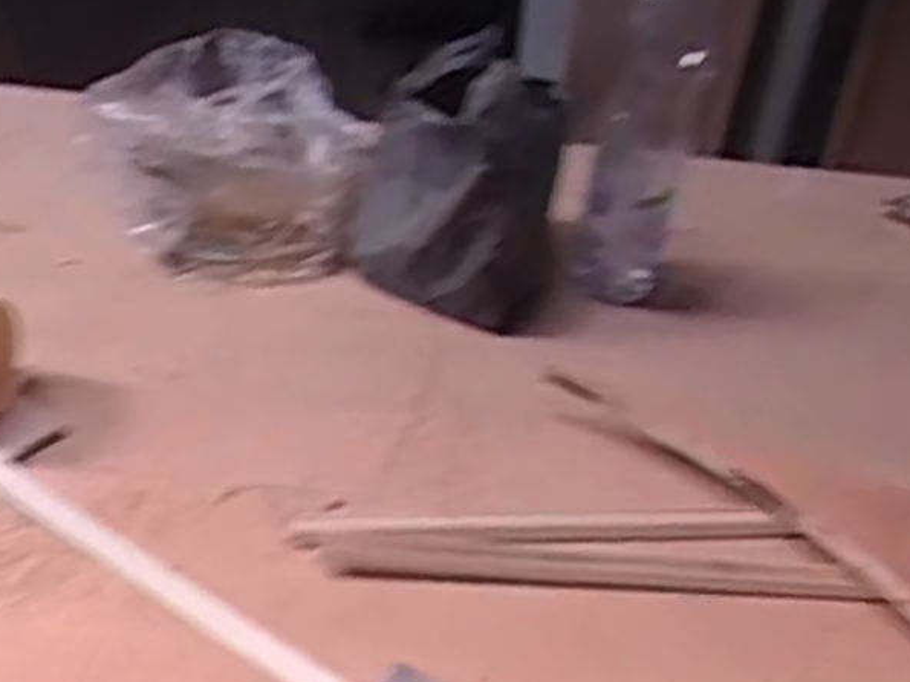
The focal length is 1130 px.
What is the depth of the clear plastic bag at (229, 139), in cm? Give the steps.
Endpoints: (93, 128), (377, 128)
Physical size ≈ 26.8 cm
Size in pixels = 377 - 93 = 284 px
Distance from the camera = focal length × physical size / size in pixels = 1130 × 26.8 / 284 = 106.6 cm
